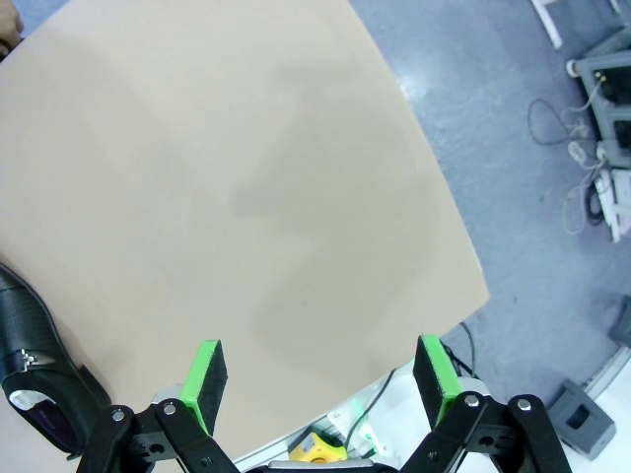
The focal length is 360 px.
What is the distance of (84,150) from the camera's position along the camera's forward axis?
309 mm

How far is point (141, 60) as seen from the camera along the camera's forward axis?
302 mm

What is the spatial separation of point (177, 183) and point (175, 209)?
0.026 metres

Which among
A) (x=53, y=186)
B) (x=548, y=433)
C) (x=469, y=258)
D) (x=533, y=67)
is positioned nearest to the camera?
(x=548, y=433)

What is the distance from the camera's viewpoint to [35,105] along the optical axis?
0.282 m

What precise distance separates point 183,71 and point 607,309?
2702 mm

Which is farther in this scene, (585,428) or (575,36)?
(585,428)

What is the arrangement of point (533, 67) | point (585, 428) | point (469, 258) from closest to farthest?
1. point (469, 258)
2. point (533, 67)
3. point (585, 428)

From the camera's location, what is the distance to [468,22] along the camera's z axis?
123.7 cm

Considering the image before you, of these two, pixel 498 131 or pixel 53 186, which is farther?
pixel 498 131

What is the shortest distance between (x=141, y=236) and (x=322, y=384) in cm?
27.9

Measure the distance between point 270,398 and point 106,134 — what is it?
358 mm

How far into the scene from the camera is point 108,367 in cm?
36.5

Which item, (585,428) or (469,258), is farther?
(585,428)

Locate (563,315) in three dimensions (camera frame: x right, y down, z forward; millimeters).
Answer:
(1459, 428, 1721)

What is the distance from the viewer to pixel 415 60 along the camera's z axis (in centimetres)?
123.8

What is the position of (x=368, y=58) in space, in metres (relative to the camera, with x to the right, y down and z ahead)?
(0.058, -0.198, 0.349)

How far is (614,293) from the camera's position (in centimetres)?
182.4

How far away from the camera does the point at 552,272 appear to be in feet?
5.300

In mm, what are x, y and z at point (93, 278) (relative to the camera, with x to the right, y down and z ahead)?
(-242, 39, 340)

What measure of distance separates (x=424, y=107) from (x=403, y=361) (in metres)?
1.124

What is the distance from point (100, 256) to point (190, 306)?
0.115 metres

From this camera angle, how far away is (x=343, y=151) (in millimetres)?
367
